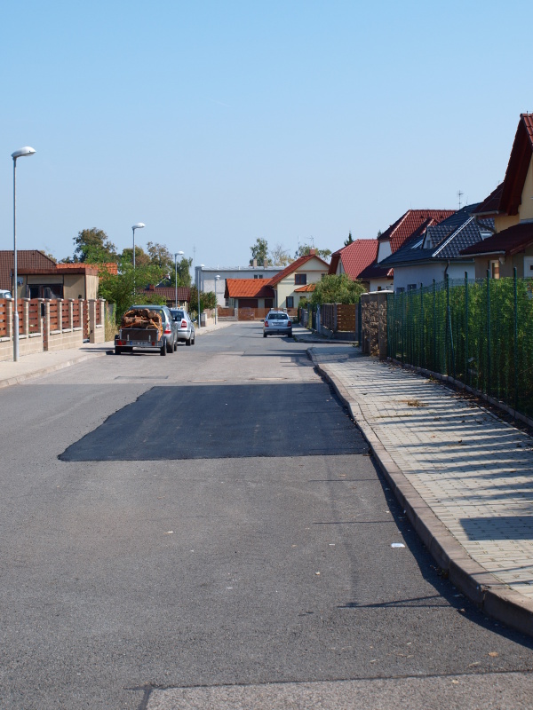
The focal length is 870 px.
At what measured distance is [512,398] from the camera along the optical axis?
1285cm

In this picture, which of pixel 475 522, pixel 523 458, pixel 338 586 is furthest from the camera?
pixel 523 458

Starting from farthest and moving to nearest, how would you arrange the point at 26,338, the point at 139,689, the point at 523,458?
the point at 26,338, the point at 523,458, the point at 139,689

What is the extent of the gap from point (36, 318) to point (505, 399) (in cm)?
2180

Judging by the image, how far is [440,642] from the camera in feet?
15.7

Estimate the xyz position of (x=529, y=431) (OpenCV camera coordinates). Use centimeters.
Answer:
(335, 98, 1111)

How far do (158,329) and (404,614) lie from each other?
2777 centimetres

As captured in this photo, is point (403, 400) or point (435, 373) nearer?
point (403, 400)

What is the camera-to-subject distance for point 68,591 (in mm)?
5730

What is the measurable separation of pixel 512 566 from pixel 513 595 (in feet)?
2.02

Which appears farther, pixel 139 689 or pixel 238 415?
pixel 238 415

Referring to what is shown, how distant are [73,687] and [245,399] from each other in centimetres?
1304

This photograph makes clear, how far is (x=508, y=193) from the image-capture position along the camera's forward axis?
2612 centimetres

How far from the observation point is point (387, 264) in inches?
1769

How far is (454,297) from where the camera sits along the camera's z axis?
58.4 ft

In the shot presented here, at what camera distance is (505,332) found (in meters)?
13.3

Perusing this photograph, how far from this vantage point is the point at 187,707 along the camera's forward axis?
4016mm

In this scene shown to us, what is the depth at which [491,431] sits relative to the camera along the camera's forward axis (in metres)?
11.4

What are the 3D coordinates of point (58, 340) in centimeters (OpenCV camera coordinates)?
(-815, -57, 3406)

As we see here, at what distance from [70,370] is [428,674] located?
22.1m

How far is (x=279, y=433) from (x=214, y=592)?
6.99 m

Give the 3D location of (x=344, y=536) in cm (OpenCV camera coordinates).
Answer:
(63, 148, 709)

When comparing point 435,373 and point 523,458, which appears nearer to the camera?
point 523,458
